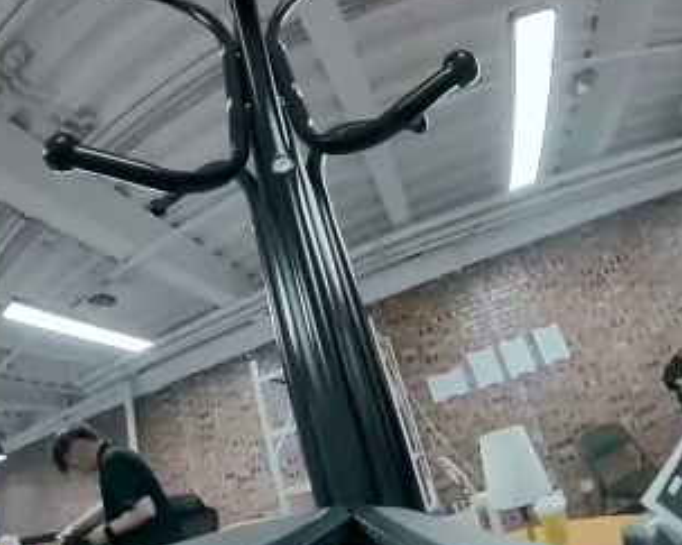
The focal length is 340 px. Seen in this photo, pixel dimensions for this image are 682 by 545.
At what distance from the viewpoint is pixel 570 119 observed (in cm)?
224.7

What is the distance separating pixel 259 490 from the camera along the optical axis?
2.664 m

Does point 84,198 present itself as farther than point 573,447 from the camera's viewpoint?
No

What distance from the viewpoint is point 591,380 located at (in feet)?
7.100

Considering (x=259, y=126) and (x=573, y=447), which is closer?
(x=259, y=126)

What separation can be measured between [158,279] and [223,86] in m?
1.720

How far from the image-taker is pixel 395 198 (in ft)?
7.835

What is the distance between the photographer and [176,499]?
1.906 metres

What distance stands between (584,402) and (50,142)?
3006mm

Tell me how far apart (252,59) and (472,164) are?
263.4 cm

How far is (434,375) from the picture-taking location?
2589 mm

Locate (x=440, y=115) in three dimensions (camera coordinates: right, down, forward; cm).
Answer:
(63.5, -103.5, 212.0)

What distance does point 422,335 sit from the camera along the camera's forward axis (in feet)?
9.028

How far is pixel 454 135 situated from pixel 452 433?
87.37 inches

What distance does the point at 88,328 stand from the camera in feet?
6.759

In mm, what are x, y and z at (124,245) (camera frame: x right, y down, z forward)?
(-1332, -207, 1914)

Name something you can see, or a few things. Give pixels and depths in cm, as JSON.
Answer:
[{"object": "pole", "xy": [308, 359], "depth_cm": 15.1}]

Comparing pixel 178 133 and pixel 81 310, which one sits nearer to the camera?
pixel 178 133
